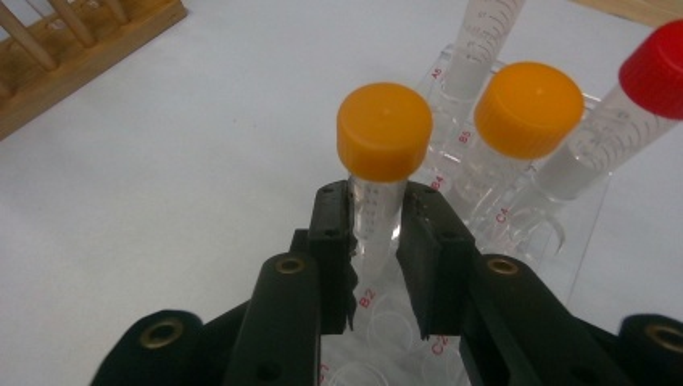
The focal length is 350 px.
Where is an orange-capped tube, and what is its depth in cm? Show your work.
Location: (530, 106)
Endpoints: (475, 108), (529, 161)
Size in pixels = √((529 − 475)² + (161 − 108)²) = 76 px
Real size ≈ 1.7 cm
Distance = focal length × real size / size in pixels = 350 × 1.7 / 76 = 7.8 cm
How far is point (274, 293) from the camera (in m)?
0.063
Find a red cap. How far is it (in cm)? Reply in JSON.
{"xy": [651, 73], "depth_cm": 7.5}
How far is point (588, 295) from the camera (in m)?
0.171
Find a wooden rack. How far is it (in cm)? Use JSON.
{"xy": [53, 58], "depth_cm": 23.6}
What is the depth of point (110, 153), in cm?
22.1
